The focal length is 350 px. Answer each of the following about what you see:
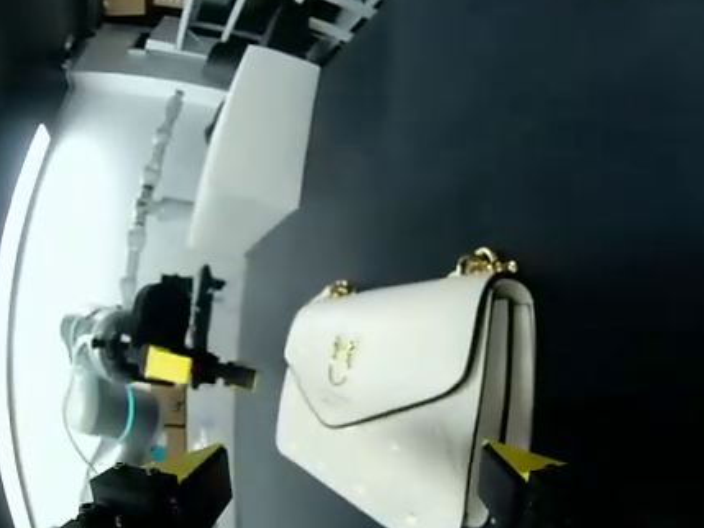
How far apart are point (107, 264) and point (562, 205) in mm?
2972

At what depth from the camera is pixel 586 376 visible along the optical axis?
13.0cm

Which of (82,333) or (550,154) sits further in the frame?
(82,333)

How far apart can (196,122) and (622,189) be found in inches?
135.98

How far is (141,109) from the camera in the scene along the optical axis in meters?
2.62

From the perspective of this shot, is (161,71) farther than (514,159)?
Yes

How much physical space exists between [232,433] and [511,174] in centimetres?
75.9

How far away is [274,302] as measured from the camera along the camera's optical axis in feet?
1.77

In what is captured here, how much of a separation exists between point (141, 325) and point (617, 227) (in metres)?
0.42

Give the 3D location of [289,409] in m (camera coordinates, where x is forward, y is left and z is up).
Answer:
(0.264, 0.052, -0.118)

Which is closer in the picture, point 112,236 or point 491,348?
point 491,348

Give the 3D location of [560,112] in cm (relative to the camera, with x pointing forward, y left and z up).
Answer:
(16.8, -12.2, 9.6)

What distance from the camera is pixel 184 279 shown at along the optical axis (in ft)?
6.35

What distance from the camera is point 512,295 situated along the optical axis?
15.9 centimetres

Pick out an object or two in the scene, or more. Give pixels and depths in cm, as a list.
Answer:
- bag [386, 405]: 16.5 cm

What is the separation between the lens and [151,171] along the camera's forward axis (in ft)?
6.17

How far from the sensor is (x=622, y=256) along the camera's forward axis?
5.01 inches

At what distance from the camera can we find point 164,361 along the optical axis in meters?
0.25
